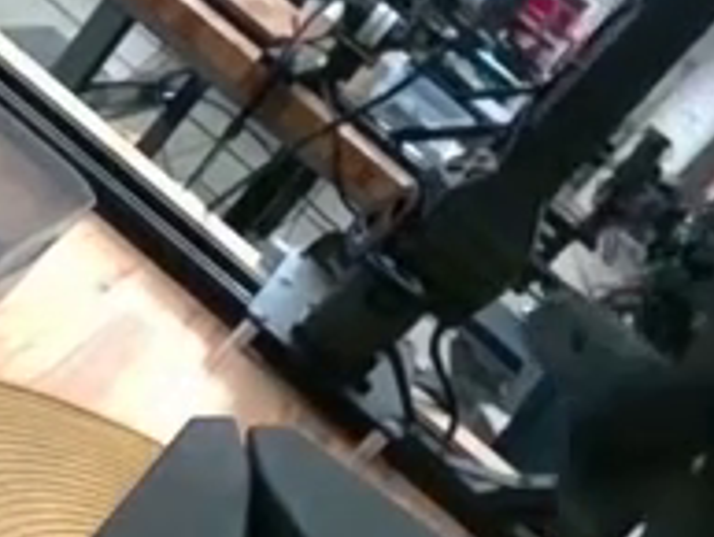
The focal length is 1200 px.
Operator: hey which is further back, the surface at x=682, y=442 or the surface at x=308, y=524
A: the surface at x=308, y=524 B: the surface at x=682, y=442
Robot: B
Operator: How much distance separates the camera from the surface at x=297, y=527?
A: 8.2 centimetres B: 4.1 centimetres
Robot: A
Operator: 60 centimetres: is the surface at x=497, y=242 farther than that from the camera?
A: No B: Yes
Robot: B
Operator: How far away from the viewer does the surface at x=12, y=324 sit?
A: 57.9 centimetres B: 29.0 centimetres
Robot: A
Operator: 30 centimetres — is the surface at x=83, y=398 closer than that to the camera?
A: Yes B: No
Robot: B
